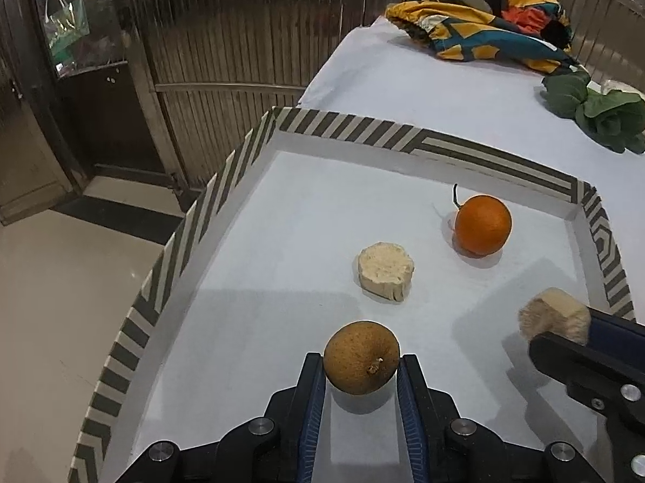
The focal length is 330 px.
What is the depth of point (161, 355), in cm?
13.4
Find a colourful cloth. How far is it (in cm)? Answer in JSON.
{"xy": [488, 15], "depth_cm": 31.0}
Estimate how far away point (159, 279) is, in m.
0.13
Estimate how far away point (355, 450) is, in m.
0.12
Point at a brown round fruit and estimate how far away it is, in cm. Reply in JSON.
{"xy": [362, 355], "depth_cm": 10.8}
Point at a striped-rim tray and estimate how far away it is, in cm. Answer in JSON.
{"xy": [493, 158], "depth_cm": 18.7}
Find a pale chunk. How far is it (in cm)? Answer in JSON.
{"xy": [385, 271], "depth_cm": 15.2}
